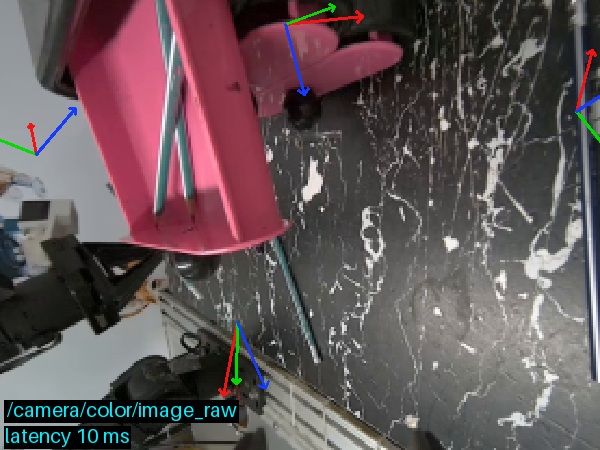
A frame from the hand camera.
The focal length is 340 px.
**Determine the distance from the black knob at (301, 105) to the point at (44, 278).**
27.9 cm.

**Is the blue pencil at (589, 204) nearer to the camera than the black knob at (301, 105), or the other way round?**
The blue pencil.

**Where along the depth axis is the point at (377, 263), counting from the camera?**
27.9 cm.

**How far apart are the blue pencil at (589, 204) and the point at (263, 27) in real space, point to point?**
17.9 cm.

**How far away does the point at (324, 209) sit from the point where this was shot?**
32.3 cm.

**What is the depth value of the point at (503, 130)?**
18.9 cm.

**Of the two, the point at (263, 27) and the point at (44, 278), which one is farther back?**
The point at (44, 278).

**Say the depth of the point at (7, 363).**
33.2 cm.

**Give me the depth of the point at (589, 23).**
15.5 cm.

